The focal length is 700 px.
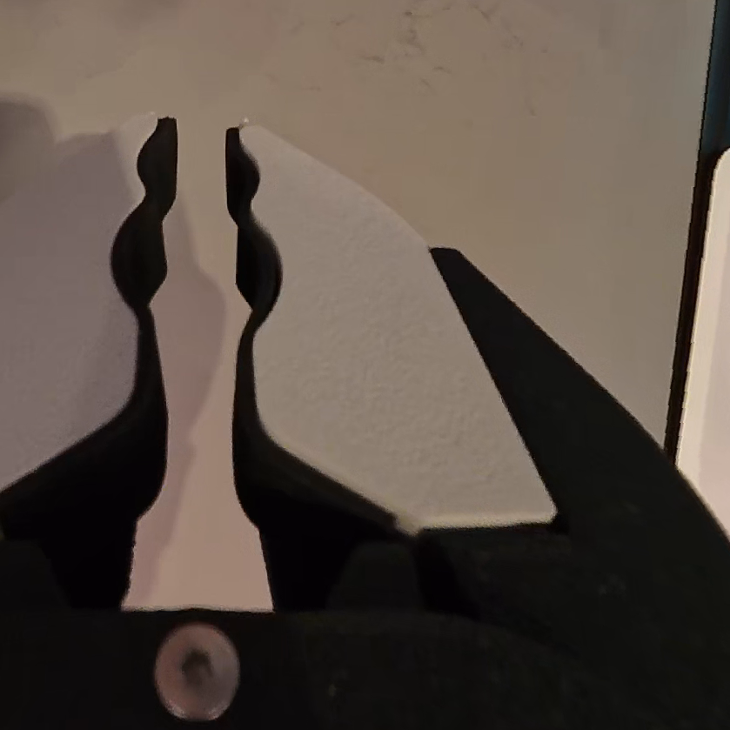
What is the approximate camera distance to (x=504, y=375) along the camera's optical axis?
0.277 ft

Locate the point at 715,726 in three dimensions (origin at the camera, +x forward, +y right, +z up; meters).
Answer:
(0.065, 0.023, -0.023)

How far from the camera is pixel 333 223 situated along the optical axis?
98mm

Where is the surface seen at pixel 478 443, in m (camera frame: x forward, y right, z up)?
(0.078, 0.010, -0.006)

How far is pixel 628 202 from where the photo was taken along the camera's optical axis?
389 millimetres

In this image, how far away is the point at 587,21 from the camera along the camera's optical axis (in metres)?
0.359

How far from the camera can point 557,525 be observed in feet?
0.241

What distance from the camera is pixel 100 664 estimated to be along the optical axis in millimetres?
53

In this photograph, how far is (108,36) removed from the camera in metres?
0.204

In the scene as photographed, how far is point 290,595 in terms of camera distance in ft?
0.896

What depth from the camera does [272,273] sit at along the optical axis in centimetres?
9.0
